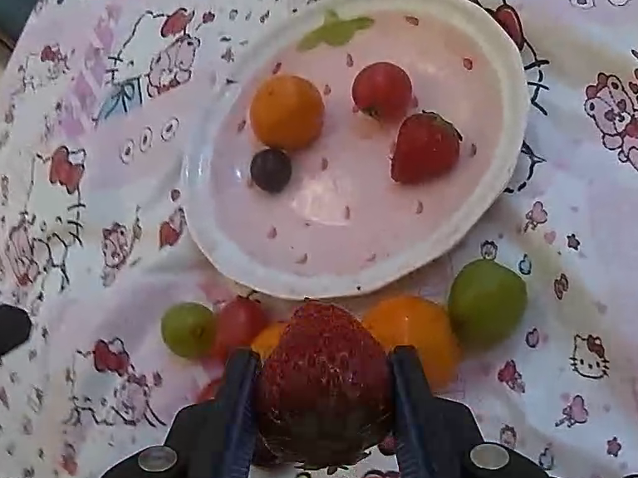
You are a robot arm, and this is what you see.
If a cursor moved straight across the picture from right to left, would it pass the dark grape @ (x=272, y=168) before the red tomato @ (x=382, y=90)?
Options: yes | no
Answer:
no
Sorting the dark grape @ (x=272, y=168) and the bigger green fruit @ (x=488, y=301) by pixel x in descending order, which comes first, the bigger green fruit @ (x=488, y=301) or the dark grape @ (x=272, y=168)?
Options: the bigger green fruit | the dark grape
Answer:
the bigger green fruit
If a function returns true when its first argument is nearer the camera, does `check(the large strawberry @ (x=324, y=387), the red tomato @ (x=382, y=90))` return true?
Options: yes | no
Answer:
yes
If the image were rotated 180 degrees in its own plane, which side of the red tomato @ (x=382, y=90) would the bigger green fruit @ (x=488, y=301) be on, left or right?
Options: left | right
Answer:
left
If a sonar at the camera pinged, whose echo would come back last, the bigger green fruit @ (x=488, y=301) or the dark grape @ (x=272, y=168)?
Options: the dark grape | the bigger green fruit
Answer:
the dark grape
